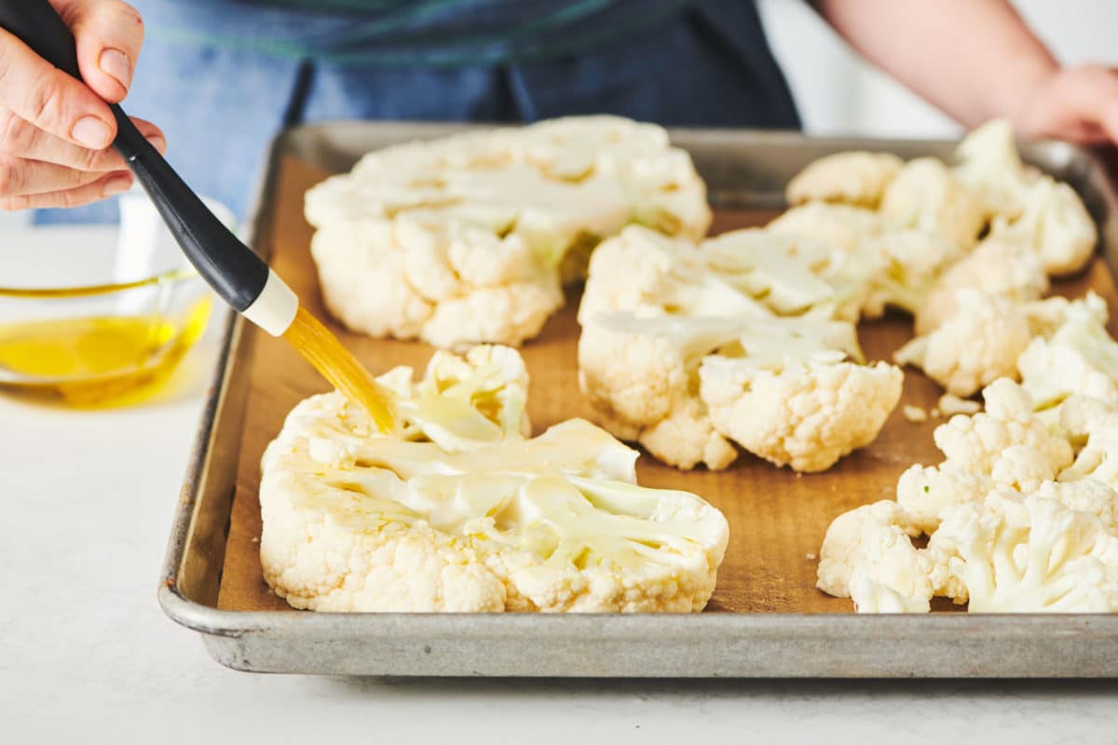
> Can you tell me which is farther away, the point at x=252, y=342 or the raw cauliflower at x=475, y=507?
the point at x=252, y=342
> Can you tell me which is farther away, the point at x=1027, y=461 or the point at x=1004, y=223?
the point at x=1004, y=223
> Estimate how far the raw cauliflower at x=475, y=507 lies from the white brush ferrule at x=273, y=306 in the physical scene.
approximately 9.2 centimetres
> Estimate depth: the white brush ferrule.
approximately 66.0 centimetres
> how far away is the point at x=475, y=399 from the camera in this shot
approximately 72.5 centimetres
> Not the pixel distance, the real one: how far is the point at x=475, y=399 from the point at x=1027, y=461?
approximately 19.1 centimetres
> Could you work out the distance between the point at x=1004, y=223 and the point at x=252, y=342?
approximately 34.7 centimetres
